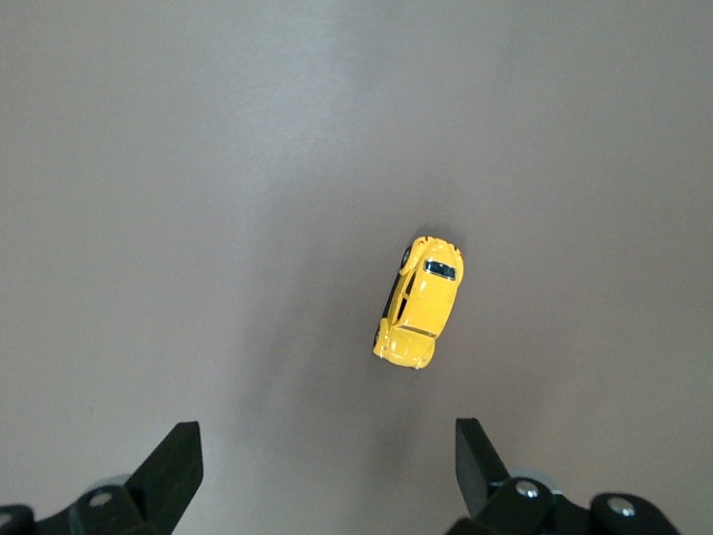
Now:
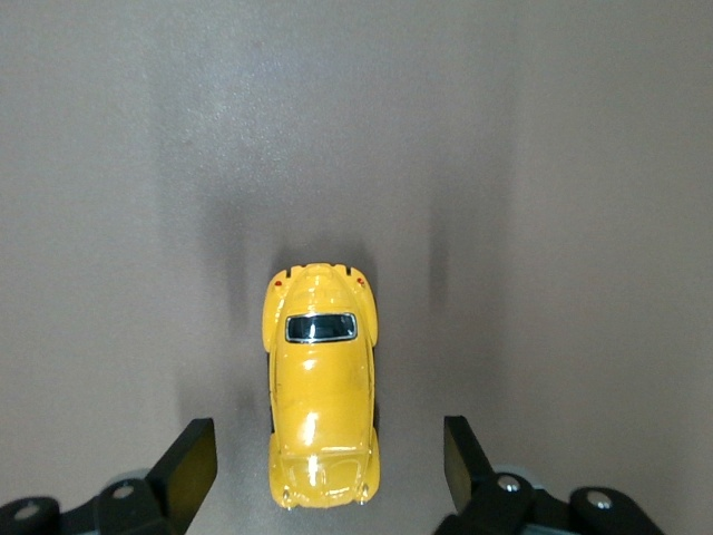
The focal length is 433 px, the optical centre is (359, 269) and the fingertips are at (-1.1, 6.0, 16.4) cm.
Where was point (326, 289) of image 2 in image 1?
[445, 253]
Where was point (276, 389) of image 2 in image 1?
[409, 291]
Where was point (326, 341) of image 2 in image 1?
[441, 276]
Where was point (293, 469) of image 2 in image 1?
[395, 336]
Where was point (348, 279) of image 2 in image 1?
[454, 252]
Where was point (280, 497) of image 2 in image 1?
[378, 349]
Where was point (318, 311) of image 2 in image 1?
[441, 261]
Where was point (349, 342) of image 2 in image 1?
[450, 281]
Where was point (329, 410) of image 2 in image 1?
[429, 310]
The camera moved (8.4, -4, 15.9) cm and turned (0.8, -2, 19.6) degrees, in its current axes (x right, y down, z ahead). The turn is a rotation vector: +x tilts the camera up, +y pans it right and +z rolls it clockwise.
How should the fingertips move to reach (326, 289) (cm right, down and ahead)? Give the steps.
Match in image 1: (445, 253)
Lens distortion: small
Without the rotation = (445, 253) rotated by (-0.8, 2, -19.6) degrees = (451, 228)
Shift in x = 451 - 326 = 125 px
Pixels from centre = 451 - 359 = 92 px
Depth = (focal length * move right - pixels from centre * move ahead) / shift = (433 * 8.4 - 92 * 15.9) / 125 = (3637.2 - 1462.8) / 125 = 2174.4 / 125 = 17.4 cm
Right of the camera = (x - centre x) * depth / focal length = (326 - 359) * 17.4 / 433 = -1.3 cm
Down from the camera = (y - centre y) * depth / focal length = (289 - 269) * 17.4 / 433 = 0.8 cm
From the fingertips = (right, down, depth) - fingertips = (-1.3, 0.8, 17.4) - (-1.1, 6.0, 16.4) = (-0.2, -5.2, 1.0) cm
Would the fingertips close on that exact spot? no
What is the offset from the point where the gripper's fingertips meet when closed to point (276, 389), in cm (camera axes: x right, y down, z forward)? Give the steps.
Match in image 1: (409, 291)
Lens distortion: small
Without the rotation = (409, 291) rotated by (-0.8, 2, -19.6) degrees = (430, 276)
Shift in x = 430 - 276 = 154 px
Pixels from centre = 430 - 359 = 71 px
Depth = (focal length * move right - pixels from centre * move ahead) / shift = (433 * 8.4 - 71 * 15.9) / 154 = (3637.2 - 1128.9) / 154 = 2508.3 / 154 = 16.3 cm
Right of the camera = (x - centre x) * depth / focal length = (276 - 359) * 16.3 / 433 = -3.1 cm
Down from the camera = (y - centre y) * depth / focal length = (389 - 269) * 16.3 / 433 = 4.5 cm
From the fingertips = (right, down, depth) - fingertips = (-3.1, 4.5, 16.3) - (-1.1, 6.0, 16.4) = (-2.0, -1.5, -0.1) cm
Would the fingertips close on that exact spot? maybe
